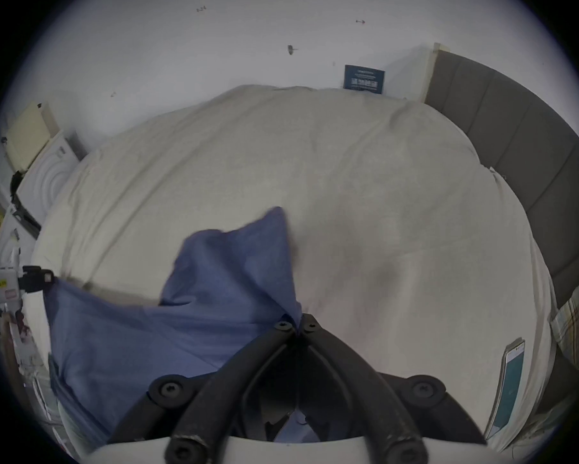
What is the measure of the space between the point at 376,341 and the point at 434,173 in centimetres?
29.7

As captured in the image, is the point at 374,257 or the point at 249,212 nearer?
the point at 374,257

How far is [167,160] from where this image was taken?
0.334m

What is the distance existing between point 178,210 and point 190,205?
0.071 feet

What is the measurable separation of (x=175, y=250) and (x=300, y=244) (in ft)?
0.551

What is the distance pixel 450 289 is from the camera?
0.154 meters

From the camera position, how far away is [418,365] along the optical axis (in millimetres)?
121

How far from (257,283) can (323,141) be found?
27.7 cm

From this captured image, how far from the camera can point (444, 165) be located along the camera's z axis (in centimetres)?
25.9

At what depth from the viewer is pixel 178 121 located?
0.476 meters

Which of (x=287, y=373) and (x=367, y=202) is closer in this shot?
(x=287, y=373)

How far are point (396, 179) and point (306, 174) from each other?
14.0cm

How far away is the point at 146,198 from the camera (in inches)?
10.84

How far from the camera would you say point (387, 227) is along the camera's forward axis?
0.665 feet

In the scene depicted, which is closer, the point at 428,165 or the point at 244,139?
the point at 428,165

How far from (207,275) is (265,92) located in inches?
26.28

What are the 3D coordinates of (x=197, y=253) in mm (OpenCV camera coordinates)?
(-110, 25, 198)

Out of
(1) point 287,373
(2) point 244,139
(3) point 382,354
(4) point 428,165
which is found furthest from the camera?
(2) point 244,139

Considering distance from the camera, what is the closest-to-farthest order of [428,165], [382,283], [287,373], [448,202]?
[287,373] → [382,283] → [448,202] → [428,165]

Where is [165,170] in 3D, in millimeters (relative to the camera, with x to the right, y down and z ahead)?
(-261, -128, 312)

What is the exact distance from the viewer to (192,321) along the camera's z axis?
0.542 ft

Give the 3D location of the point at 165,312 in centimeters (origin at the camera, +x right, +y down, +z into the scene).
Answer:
(-14.5, 9.1, 16.6)

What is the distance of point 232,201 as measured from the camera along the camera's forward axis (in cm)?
24.8
